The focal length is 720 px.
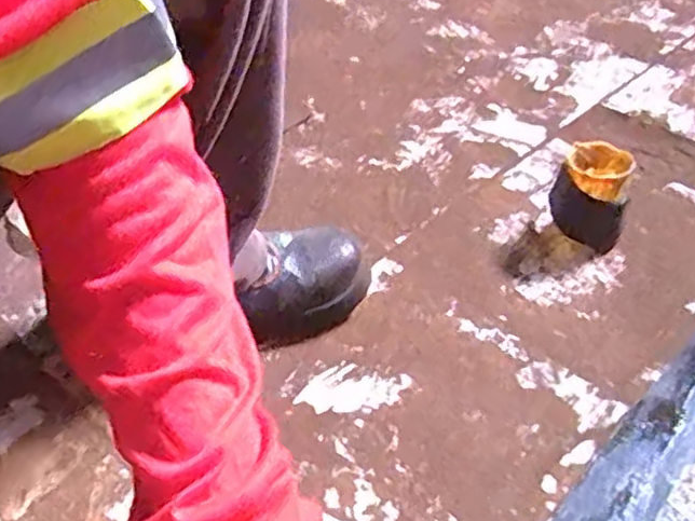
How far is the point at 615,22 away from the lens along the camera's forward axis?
1.11m

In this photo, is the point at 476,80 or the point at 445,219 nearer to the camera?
the point at 445,219

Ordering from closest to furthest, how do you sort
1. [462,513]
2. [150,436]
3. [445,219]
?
[150,436], [462,513], [445,219]

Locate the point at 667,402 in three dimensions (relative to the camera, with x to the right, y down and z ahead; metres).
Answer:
(0.244, 0.109, 0.551)

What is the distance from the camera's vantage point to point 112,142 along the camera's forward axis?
28.7cm

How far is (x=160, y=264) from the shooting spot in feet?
0.95

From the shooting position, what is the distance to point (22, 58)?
0.860ft

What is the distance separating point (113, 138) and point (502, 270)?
0.47 meters

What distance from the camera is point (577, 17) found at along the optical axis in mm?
1138

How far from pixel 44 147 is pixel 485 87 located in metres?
0.74

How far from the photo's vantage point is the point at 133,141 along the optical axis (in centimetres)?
29.0

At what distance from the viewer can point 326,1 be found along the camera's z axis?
1155 millimetres

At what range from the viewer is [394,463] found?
52.0 centimetres

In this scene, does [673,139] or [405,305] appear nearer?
[405,305]

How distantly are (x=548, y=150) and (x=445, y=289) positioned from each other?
265 millimetres

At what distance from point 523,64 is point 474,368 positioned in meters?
0.55

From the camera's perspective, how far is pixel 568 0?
117.1 cm

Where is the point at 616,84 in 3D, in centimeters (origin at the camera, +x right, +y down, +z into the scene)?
(35.6, -23.2, 95.9)

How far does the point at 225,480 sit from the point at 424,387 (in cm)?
30.8

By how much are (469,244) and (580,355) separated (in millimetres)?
160

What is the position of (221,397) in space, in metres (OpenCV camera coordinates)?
(-0.052, 0.056, 0.293)

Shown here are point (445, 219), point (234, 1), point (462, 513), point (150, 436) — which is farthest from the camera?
point (445, 219)

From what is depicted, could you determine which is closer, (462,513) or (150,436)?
(150,436)
